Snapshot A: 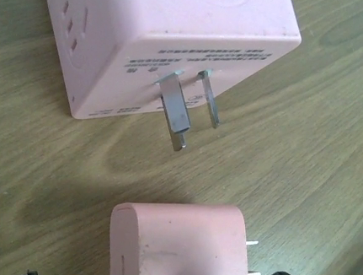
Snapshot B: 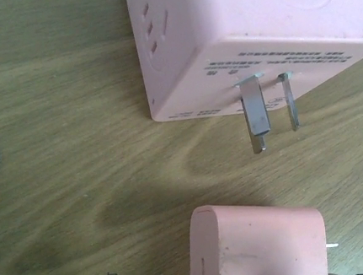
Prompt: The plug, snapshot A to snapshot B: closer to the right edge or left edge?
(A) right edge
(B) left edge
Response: A

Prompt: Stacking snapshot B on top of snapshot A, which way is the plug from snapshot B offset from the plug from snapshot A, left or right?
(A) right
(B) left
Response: A

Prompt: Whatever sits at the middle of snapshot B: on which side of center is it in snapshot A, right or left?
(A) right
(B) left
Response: B

